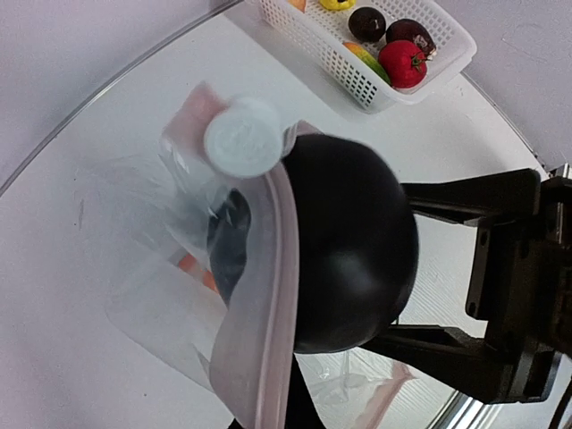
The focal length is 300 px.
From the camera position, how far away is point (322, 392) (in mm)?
329

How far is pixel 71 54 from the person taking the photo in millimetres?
324

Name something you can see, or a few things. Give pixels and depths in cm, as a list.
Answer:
- pinkish zipper (273, 269): 8.5 cm

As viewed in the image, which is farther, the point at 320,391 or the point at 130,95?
the point at 130,95

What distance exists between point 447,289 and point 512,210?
1.127ft

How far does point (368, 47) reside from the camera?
467mm

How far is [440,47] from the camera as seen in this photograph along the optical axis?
1.424ft

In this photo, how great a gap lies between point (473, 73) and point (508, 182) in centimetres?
57.9

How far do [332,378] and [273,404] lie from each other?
32.4 cm

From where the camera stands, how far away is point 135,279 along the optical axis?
13.49 inches

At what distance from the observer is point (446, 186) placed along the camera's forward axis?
0.384ft

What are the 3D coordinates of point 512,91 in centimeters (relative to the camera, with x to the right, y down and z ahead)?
(47.8, -23.9, 45.8)

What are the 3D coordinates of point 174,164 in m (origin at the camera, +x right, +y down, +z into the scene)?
(-0.135, -0.058, 0.381)

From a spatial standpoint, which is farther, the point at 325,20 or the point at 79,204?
the point at 325,20

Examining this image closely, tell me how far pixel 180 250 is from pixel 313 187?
29.5 centimetres

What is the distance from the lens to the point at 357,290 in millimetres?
94

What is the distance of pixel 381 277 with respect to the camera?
96mm
